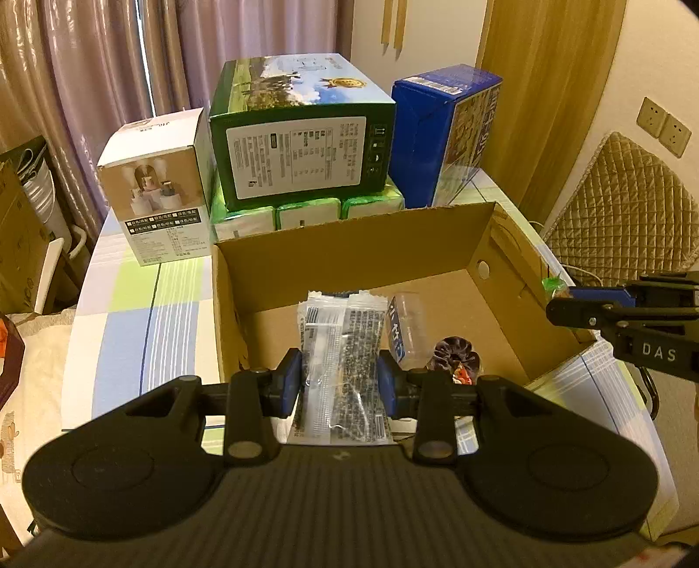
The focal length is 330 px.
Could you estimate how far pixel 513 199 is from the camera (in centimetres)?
84.6

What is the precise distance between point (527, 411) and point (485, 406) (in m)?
0.01

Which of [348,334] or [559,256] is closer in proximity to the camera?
[348,334]

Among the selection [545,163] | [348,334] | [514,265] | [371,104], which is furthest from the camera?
[545,163]

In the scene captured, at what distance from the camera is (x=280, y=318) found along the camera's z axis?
395mm

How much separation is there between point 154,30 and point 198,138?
0.98 m

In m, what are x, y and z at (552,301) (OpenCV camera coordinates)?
(0.140, 0.016, 0.183)

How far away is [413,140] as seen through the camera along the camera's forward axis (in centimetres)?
41.4

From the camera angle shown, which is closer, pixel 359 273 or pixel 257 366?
pixel 257 366

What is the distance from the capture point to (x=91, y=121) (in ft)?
3.14

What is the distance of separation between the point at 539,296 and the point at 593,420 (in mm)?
208

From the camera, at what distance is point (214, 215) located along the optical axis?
37.8cm

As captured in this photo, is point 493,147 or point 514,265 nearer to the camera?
point 514,265

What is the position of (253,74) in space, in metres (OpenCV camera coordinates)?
(-0.120, -0.280, 0.375)

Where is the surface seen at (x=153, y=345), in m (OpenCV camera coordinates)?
(-0.235, 0.086, 0.357)

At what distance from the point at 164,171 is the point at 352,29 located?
3.776 feet

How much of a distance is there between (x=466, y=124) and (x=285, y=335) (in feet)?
1.29

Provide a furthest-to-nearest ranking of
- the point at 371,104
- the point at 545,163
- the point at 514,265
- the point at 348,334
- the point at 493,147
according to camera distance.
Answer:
the point at 545,163 > the point at 493,147 > the point at 514,265 > the point at 371,104 > the point at 348,334

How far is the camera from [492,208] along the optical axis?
37.1 centimetres

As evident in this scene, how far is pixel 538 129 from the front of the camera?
0.66 m

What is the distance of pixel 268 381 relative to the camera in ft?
0.34

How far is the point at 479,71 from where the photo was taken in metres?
0.48
